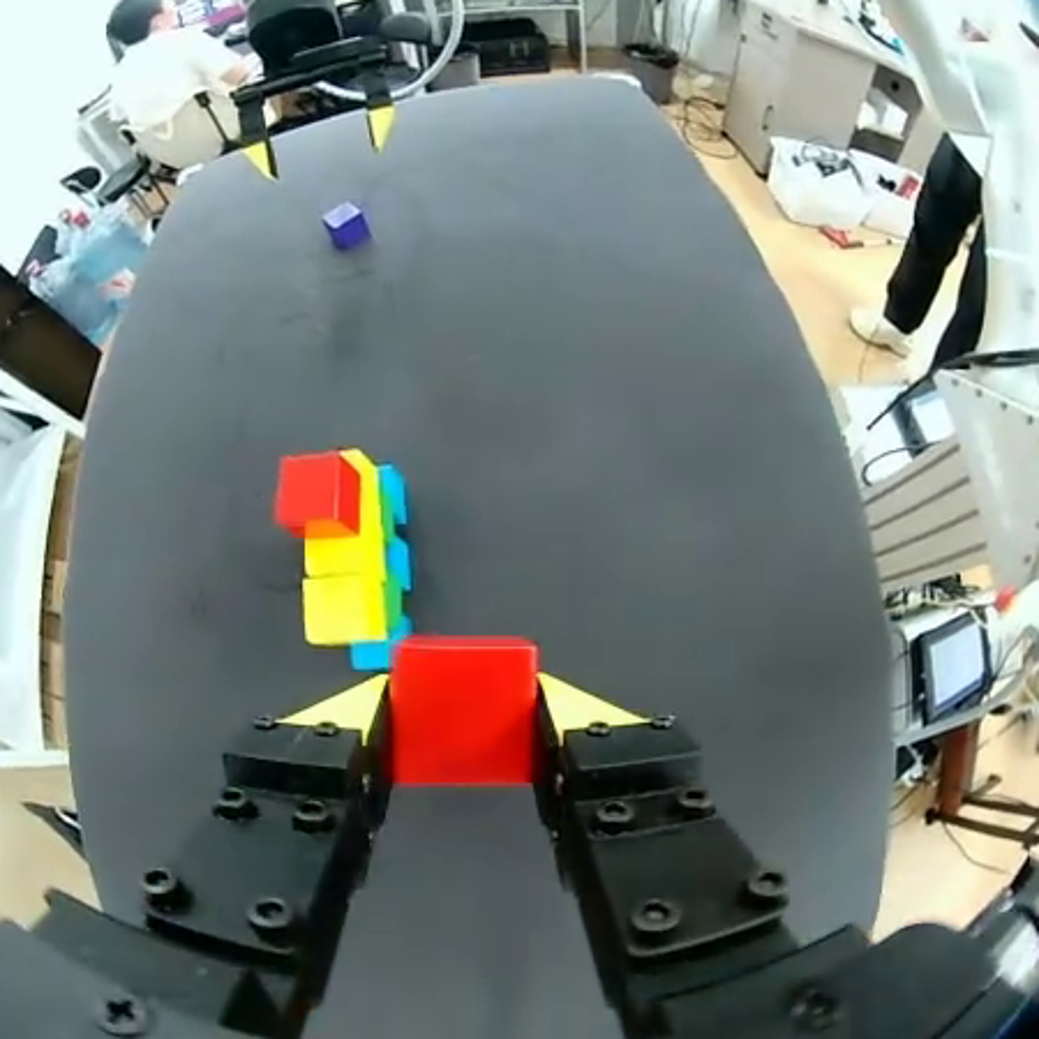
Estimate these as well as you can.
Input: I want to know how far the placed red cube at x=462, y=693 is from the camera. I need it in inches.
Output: 3.8 in
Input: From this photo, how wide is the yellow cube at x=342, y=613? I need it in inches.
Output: 1.5 in
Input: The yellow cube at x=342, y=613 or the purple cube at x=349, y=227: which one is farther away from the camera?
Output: the purple cube
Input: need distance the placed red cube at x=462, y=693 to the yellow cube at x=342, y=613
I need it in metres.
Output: 0.131 m
